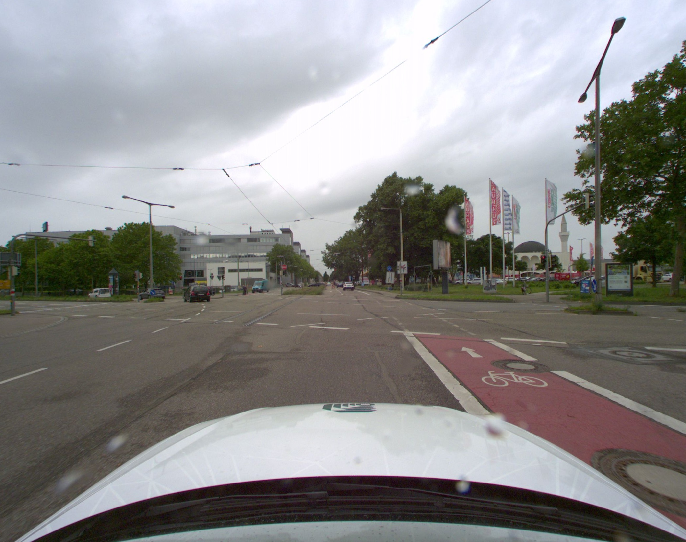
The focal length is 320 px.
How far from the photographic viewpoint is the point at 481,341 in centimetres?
769

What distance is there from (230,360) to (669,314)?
15623 millimetres

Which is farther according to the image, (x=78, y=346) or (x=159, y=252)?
(x=159, y=252)

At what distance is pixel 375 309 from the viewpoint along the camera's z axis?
1768 centimetres

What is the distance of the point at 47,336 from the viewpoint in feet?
35.0

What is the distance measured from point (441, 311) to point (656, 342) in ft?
28.4

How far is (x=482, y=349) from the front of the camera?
6.92 m

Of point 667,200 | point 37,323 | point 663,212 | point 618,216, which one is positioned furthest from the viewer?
point 618,216

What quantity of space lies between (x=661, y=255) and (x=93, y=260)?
82508 millimetres

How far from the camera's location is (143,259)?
64.8m

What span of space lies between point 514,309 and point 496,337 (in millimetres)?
8621

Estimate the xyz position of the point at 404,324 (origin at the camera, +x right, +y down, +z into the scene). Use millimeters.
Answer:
(2143, 1863, 11013)

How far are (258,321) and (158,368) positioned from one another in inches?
278

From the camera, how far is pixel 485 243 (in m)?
52.0

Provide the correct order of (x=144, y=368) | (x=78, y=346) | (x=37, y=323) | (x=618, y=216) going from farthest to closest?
(x=618, y=216) → (x=37, y=323) → (x=78, y=346) → (x=144, y=368)

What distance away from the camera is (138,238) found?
66.4 meters

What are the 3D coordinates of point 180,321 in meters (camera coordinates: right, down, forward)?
(-7.17, 2.20, 13.99)

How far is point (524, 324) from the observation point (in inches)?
417

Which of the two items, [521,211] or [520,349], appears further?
[521,211]

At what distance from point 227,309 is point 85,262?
5617cm

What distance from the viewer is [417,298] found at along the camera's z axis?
26.5 meters

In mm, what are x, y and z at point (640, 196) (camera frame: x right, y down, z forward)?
(19755, -4894, 21300)

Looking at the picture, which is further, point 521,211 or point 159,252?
point 159,252
